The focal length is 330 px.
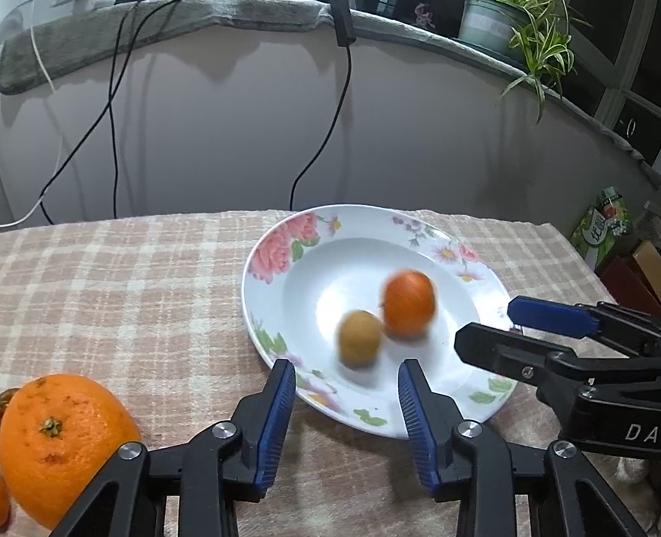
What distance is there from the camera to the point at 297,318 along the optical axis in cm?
18.7

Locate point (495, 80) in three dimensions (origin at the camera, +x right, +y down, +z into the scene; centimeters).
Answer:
(24.0, -28.5, 38.1)

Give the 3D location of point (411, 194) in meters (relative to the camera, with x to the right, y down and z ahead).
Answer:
(0.131, -0.121, 0.508)

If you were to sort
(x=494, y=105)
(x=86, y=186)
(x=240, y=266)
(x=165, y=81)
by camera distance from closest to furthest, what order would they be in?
(x=240, y=266) < (x=165, y=81) < (x=86, y=186) < (x=494, y=105)

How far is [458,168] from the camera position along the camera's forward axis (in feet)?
1.60

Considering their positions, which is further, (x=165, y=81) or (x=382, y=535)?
(x=165, y=81)

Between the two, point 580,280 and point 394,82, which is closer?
point 580,280

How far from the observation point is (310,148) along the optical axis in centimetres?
41.5

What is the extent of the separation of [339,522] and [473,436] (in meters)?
0.09

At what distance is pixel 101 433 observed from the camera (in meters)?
0.09

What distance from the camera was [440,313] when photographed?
219 mm

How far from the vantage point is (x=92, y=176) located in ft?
1.13

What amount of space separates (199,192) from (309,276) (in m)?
0.28

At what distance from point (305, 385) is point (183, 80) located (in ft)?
1.18

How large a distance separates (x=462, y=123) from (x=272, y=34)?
0.30 meters

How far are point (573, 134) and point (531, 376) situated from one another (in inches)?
24.66

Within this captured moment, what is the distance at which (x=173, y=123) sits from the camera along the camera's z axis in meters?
0.34

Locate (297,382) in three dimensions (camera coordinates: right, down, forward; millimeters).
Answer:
(-15, 50, 137)

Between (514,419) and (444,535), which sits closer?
(444,535)

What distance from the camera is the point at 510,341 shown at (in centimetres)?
11.6

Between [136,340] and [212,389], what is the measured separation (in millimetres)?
59

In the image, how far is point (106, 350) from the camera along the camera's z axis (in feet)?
0.51

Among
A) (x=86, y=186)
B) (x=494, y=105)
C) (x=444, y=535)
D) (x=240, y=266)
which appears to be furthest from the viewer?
(x=494, y=105)
